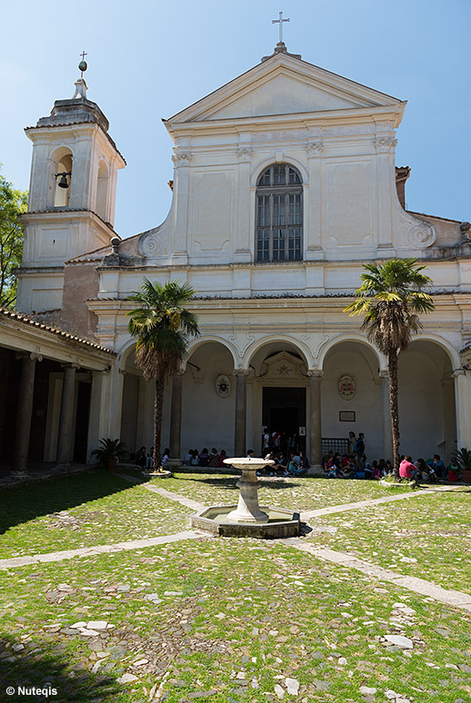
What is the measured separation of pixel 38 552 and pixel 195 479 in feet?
30.8

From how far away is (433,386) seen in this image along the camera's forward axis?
830 inches

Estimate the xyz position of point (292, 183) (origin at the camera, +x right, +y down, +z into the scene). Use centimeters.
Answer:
(235, -697, 2106)

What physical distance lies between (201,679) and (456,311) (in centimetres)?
1726

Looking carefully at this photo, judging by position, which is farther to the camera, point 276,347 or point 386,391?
point 276,347

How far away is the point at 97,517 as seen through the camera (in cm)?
923

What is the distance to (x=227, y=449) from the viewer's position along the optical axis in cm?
2233

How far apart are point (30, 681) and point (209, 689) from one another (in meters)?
1.20

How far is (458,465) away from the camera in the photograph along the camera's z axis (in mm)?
16906

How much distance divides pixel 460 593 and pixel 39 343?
493 inches

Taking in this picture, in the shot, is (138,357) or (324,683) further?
(138,357)

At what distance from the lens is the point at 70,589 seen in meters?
5.22

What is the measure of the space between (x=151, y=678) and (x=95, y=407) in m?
17.1

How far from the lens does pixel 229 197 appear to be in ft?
69.9

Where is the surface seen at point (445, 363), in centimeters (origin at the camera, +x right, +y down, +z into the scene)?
(838, 49, 2028)

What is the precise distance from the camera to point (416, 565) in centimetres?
646

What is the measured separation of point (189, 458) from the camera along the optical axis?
20.4 metres

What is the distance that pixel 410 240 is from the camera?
774 inches

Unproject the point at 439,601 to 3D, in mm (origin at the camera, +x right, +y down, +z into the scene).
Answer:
(2060, 2528, 5141)

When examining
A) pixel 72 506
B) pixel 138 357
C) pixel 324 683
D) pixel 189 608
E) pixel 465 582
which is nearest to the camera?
pixel 324 683

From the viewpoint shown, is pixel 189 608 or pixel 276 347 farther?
pixel 276 347

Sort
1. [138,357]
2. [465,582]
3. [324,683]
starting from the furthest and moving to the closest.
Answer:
[138,357] > [465,582] > [324,683]

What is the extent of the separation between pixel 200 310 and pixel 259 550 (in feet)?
44.9
